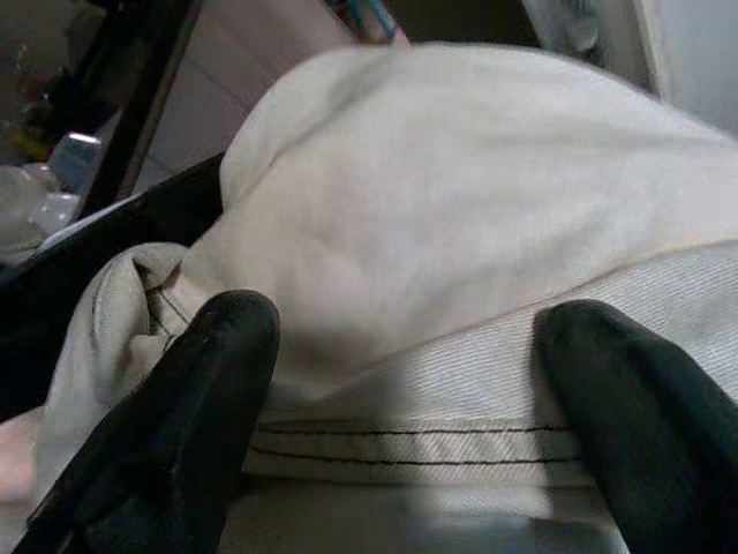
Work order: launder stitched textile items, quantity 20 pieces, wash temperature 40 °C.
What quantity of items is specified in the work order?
20 pieces
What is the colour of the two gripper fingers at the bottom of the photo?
The two gripper fingers are black.
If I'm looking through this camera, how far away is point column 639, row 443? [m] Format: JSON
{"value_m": 0.069}
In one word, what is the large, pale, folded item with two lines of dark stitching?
Fabric
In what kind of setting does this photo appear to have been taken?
A cluttered indoor space
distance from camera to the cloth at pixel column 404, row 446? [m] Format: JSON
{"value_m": 0.091}
